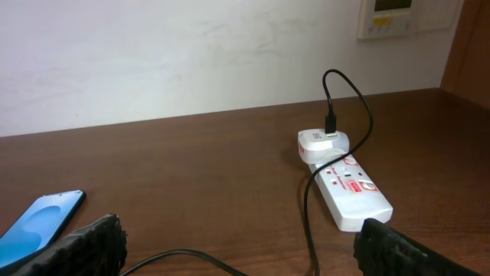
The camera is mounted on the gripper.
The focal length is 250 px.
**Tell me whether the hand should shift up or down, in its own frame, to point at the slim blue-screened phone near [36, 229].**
You'd move down.

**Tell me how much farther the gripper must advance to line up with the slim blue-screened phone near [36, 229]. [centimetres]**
16.9 cm along the approach axis.

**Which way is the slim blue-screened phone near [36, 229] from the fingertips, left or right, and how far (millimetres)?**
From here, 271 mm to the left.

